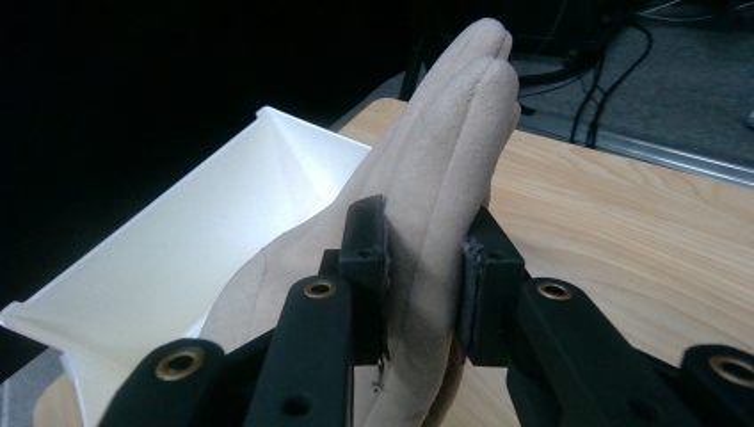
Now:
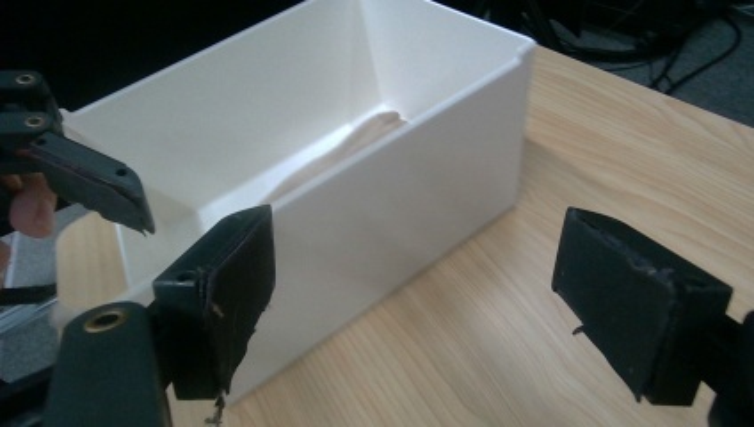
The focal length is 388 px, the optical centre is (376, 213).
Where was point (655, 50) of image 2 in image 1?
[582, 64]
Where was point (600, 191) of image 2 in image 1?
[530, 252]
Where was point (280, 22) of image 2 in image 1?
[209, 166]
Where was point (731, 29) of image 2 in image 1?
[642, 33]
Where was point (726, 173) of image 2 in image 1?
[633, 212]
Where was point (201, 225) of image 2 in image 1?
hidden
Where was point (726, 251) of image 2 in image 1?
[647, 292]
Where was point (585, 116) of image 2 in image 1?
[506, 178]
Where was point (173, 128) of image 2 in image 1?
[128, 284]
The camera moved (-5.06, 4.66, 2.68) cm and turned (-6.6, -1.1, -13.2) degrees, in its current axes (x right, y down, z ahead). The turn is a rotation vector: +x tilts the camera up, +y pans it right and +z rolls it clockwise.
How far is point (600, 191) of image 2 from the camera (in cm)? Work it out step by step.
In image 1: (530, 252)
Lens distortion: small
Without the rotation = (530, 252) rotated by (6.6, 1.1, 13.2) degrees = (529, 243)
Parallax in x = 529 - 600 = -71 px
Pixels from centre = 529 - 376 = 153 px
Depth = (focal length · move right - pixels from centre · move ahead) / parallax = (388 · (-5.06) - 153 · 2.68) / (-71) = (-1963.28 - 410.04) / (-71) = -2373.32 / (-71) = 33.4 cm
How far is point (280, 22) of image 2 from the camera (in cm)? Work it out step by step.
In image 1: (209, 166)
Lens distortion: small
Without the rotation = (209, 166) rotated by (6.6, 1.1, 13.2) degrees = (234, 84)
Parallax in y = 84 - 22 = 62 px
Pixels from centre = 84 - 213 = -129 px
Depth = (focal length · move down - pixels from centre · move ahead) / parallax = (388 · 4.66 - (-129) · 2.68) / 62 = (1808.08 - (-345.72)) / 62 = 2153.8 / 62 = 34.7 cm
